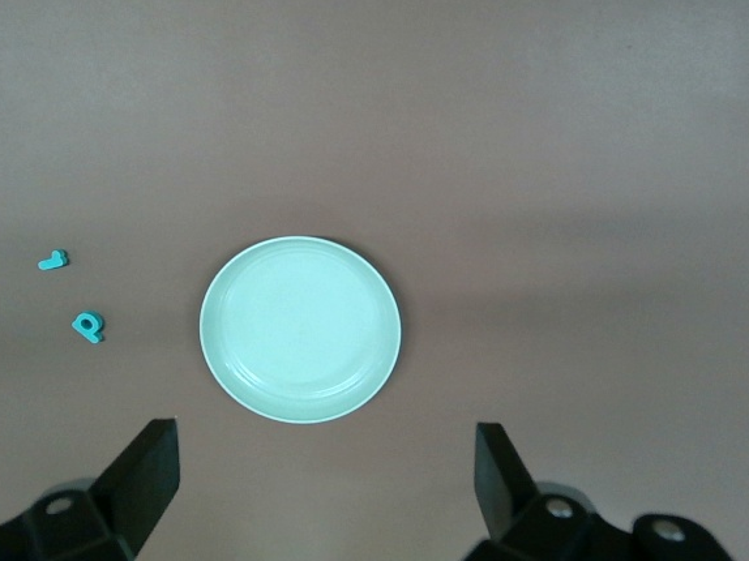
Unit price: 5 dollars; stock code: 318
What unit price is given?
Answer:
5 dollars
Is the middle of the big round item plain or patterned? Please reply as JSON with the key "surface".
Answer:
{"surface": "plain"}
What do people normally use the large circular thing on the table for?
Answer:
It is normally used for serving or holding food.
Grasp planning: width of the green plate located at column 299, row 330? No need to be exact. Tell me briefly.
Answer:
About 20 centimeters.
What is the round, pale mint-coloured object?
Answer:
A plate
